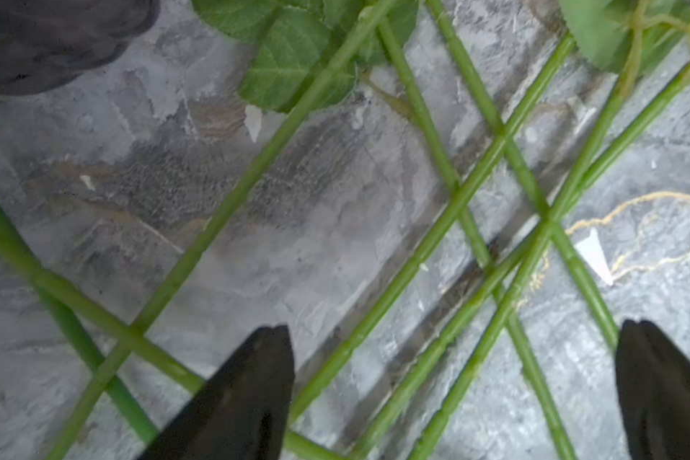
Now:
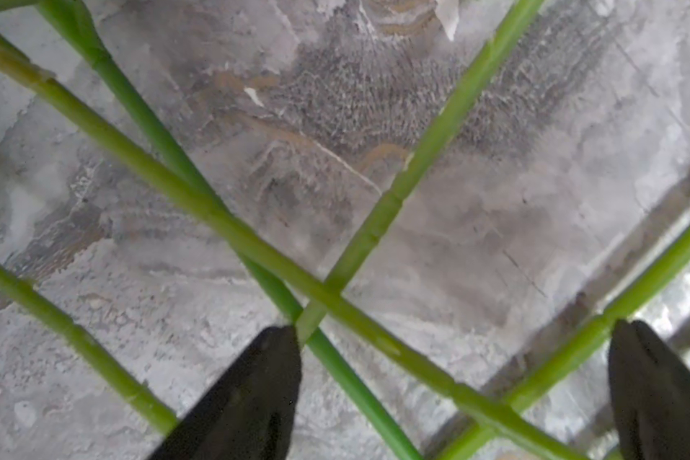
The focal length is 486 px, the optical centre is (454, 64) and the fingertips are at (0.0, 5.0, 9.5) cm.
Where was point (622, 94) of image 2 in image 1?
[367, 181]
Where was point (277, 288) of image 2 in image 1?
[83, 351]
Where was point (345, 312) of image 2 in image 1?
[148, 351]
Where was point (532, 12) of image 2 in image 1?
[301, 124]
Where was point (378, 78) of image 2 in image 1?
[196, 169]
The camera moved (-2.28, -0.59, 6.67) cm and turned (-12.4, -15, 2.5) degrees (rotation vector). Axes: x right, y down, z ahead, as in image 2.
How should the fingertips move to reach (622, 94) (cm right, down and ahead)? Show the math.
In image 1: (367, 181)
Lens distortion: small
With the camera's turn undone = (367, 181) rotated by (12.4, 15, -2.5) degrees = (499, 73)
Disparity in x = 499 - 622 = -123 px
Pixels from centre = 499 - 454 = 45 px
Depth = (focal length × move right - pixels from centre × move ahead) / disparity = (486 × (-2.28) - 45 × 6.67) / (-123) = (-1108.08 - 300.15) / (-123) = -1408.23 / (-123) = 11.4 cm
Right of the camera = (x - centre x) × depth / focal length = (622 - 454) × 11.4 / 486 = 3.9 cm
Down from the camera = (y - centre y) × depth / focal length = (94 - 64) × 11.4 / 486 = 0.7 cm
Offset = (right, down, depth) - fingertips = (3.9, 0.7, 11.4) - (0.0, 5.0, 9.5) = (3.9, -4.3, 1.9) cm
Is that point where the fingertips would close? no
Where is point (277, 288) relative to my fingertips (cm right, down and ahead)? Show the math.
In image 1: (83, 351)
Lens distortion: small
With the camera's turn undone = (83, 351) rotated by (12.4, 15, -2.5) degrees = (284, 206)
Disparity in y = 206 - 288 = -82 px
Pixels from centre = 206 - 64 = 142 px
Depth = (focal length × move down - pixels from centre × move ahead) / disparity = (486 × (-0.59) - 142 × 6.67) / (-82) = (-286.74 - 947.14) / (-82) = -1233.88 / (-82) = 15.0 cm
Right of the camera ≈ -5.5 cm
Down from the camera ≈ 6.5 cm
Offset = (right, down, depth) - fingertips = (-5.5, 6.5, 15.0) - (0.0, 5.0, 9.5) = (-5.5, 1.5, 5.5) cm
Is that point where the fingertips would close? no
